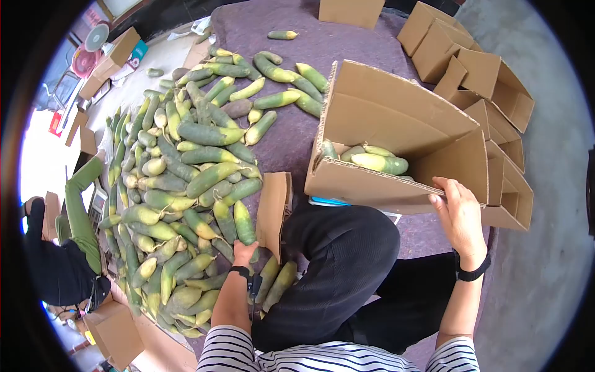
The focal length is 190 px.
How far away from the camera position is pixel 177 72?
2.197ft

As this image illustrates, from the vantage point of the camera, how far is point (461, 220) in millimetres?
210

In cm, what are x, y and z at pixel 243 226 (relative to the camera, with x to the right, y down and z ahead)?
(-23.1, 11.2, 61.5)

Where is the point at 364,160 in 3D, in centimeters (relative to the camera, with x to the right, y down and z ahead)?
(12.9, -7.9, 44.6)

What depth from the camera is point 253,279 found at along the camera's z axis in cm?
46.6

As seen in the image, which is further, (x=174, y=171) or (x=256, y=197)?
(x=256, y=197)

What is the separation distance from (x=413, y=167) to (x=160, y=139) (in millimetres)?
884

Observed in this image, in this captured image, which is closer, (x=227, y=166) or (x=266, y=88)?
(x=227, y=166)

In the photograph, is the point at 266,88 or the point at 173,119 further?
the point at 266,88

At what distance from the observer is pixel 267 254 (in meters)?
0.655

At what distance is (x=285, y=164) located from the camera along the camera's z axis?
0.680 m

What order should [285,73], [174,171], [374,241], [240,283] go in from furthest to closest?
[285,73]
[174,171]
[240,283]
[374,241]

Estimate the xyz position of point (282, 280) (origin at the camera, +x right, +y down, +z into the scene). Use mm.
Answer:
(-98, 297, 598)

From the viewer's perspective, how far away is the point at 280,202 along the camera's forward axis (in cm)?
52.9

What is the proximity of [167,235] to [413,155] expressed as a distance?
32.61 inches

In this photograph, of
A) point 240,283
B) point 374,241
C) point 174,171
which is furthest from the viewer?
point 174,171

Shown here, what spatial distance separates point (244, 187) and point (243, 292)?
0.347 metres

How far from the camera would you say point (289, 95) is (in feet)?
2.061

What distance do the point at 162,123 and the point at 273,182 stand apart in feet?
1.669

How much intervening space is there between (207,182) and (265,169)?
0.733 ft

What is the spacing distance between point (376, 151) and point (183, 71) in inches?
40.16

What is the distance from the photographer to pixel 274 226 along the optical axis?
56.2 centimetres

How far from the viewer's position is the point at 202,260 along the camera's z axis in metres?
0.551
